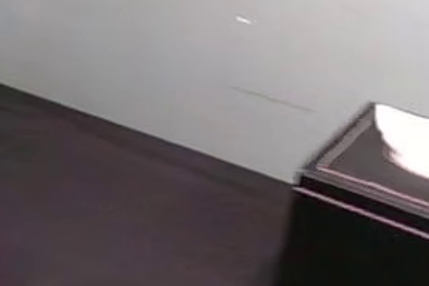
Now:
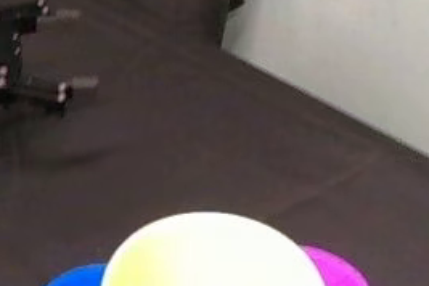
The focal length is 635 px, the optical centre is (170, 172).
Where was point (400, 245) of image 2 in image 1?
[65, 191]
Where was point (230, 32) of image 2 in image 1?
out of view
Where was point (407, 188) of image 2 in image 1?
[74, 145]
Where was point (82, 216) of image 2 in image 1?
out of view
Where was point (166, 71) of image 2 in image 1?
out of view
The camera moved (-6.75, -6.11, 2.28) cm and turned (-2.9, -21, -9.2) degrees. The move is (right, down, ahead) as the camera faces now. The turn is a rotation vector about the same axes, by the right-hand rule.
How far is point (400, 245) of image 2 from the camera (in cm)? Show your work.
Same point in image 1: (65, 191)
Lens distortion: small
With the camera's turn undone = (65, 191) rotated by (2.9, 21, 9.2) degrees = (300, 160)
Shift in x = 300 − 400 = -100 px
Pixels from centre = 300 − 170 = 130 px
Depth = (focal length × move right − pixels from centre × move ahead) ÷ shift = (635 × (-6.75) − 130 × 2.28) ÷ (-100) = (-4286.25 − 296.4) ÷ (-100) = -4582.65 ÷ (-100) = 45.8 cm
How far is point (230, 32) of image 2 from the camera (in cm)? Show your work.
Same point in image 1: out of view, so can't triangulate
Depth ≈ 114.5 cm
